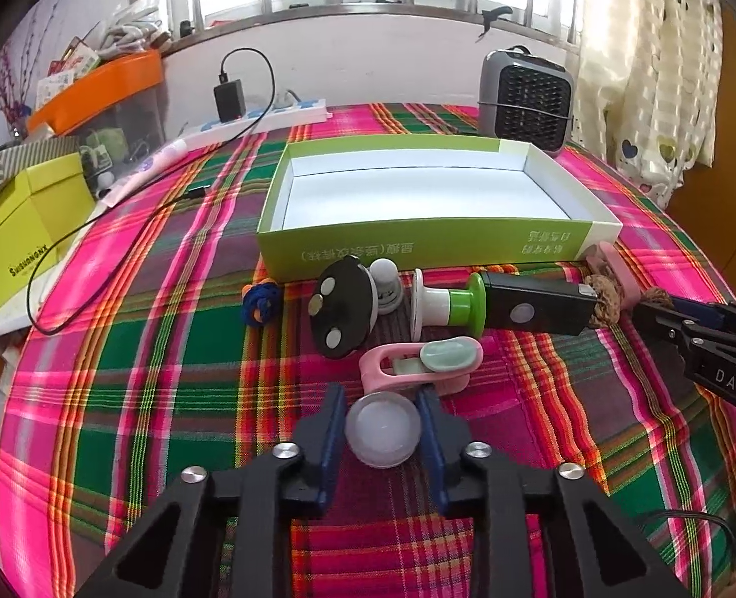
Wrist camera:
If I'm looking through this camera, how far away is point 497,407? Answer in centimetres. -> I'd estimate 12.0cm.
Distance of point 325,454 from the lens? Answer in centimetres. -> 7.8cm, roughly.
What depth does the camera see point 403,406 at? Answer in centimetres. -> The depth is 10.7cm.
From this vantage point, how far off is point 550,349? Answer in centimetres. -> About 13.9cm.
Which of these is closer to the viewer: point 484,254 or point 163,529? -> Point 163,529, I think.
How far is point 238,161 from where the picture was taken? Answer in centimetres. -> Roughly 32.0cm.
